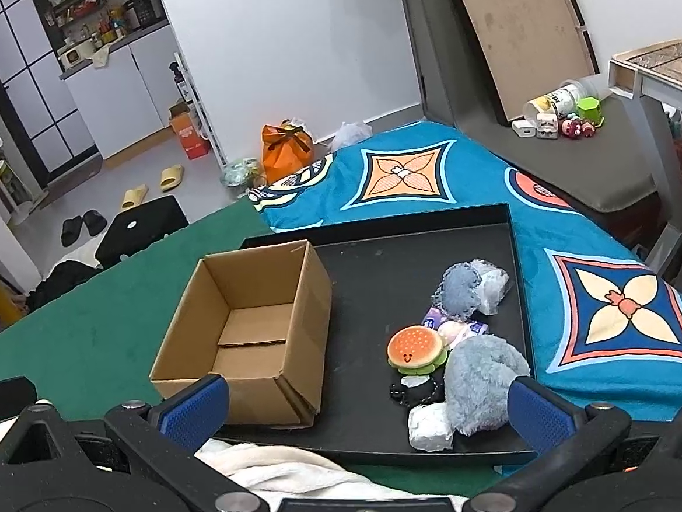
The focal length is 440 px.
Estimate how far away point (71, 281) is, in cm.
127.3
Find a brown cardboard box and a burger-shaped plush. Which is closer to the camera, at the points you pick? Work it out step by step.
Brown cardboard box: pixel (249, 321), depth ≈ 55.9 cm
Burger-shaped plush: pixel (418, 350), depth ≈ 42.4 cm
Compare the depths: 42.4 < 55.9
Answer: burger-shaped plush
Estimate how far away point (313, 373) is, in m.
0.43
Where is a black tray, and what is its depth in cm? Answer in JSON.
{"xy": [385, 268], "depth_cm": 58.6}
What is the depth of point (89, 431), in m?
0.08
